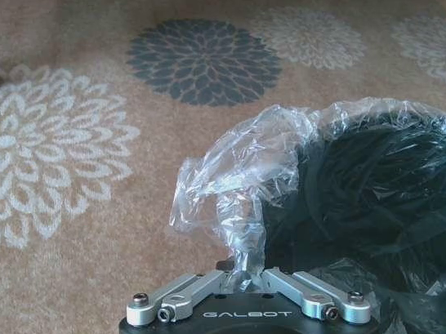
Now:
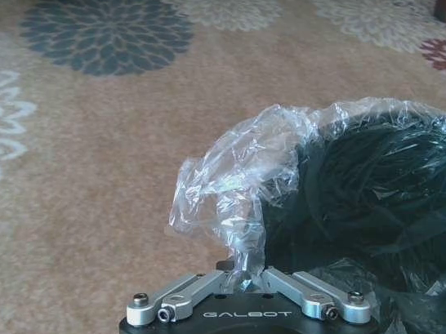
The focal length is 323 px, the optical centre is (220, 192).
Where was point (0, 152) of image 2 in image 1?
[110, 172]
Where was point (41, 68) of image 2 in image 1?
[144, 94]
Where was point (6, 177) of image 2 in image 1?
[115, 197]
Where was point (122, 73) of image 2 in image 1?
[215, 105]
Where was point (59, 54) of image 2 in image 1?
[159, 82]
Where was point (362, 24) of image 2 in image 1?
out of view
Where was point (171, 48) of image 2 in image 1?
[261, 82]
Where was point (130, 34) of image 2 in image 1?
[222, 66]
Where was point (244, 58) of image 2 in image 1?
[330, 97]
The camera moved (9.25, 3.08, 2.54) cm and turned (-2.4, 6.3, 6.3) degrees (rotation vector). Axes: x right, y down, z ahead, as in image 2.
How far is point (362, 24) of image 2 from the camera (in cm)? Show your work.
Same point in image 1: out of view, so can't triangulate
Depth by eye ≈ 93.2 cm
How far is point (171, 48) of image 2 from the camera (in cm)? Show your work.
Same point in image 1: (261, 82)
Lens distortion: small
Without the rotation = (261, 82) rotated by (2.4, -6.3, -6.3) degrees = (213, 65)
Shift in x = 213 - 171 = 42 px
Pixels from centre = 213 - 220 = -7 px
Depth = (focal length · move right - pixels from centre · move ahead) / shift = (323 · 9.25 - (-7) · 2.54) / 42 = (2987.75 - (-17.78)) / 42 = 3005.53 / 42 = 71.6 cm
